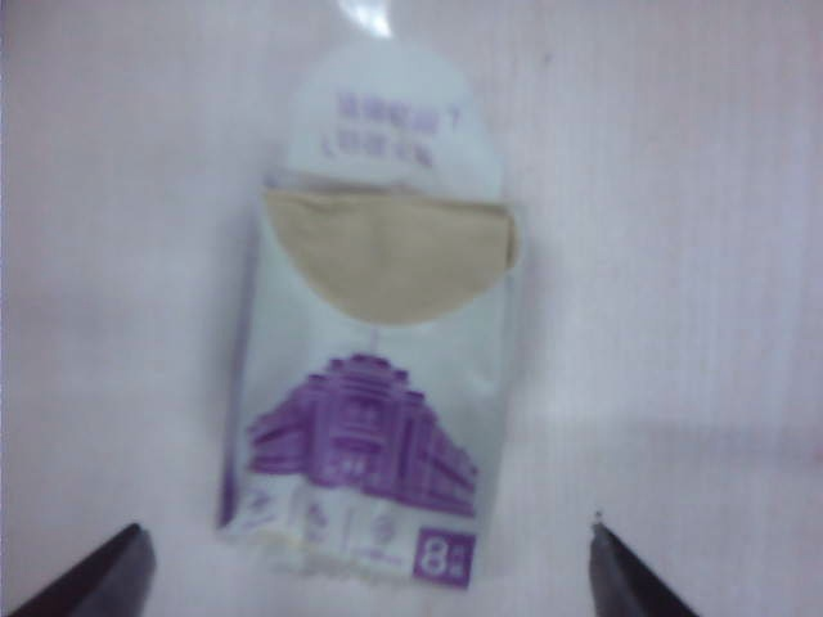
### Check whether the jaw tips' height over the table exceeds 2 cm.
Yes.

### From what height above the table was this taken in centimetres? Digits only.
13.4

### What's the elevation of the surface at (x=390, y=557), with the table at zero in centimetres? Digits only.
2.7

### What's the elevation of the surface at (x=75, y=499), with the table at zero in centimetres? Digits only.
0.0

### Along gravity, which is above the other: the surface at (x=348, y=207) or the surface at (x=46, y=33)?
surface at (x=348, y=207)

